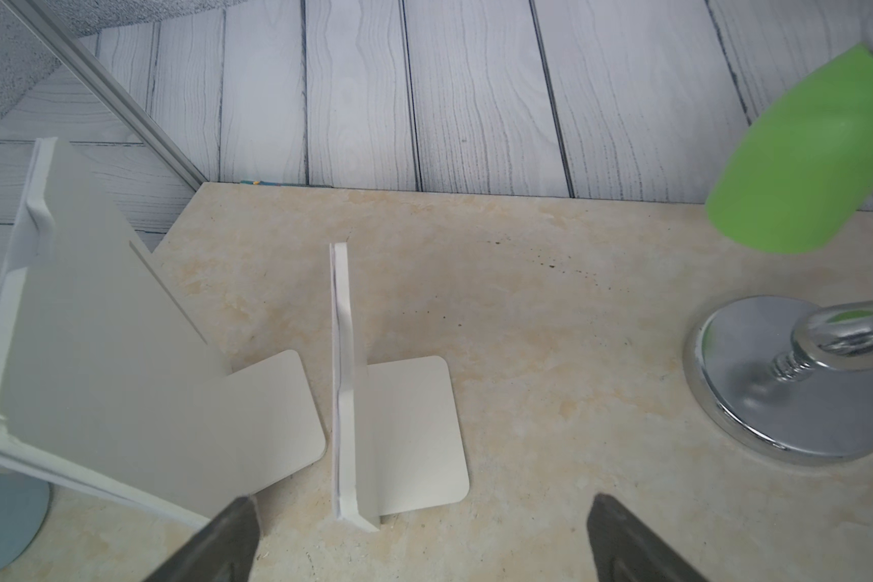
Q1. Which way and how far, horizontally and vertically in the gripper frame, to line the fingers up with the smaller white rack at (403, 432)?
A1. Left 2.6 centimeters and down 18.2 centimeters

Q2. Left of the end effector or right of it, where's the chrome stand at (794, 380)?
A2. Right

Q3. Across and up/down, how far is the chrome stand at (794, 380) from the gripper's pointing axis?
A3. Right 31.4 centimeters and down 9.4 centimeters

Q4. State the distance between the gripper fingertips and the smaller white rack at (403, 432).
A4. 27.6 centimeters

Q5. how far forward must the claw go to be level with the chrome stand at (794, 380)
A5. 17.6 centimeters

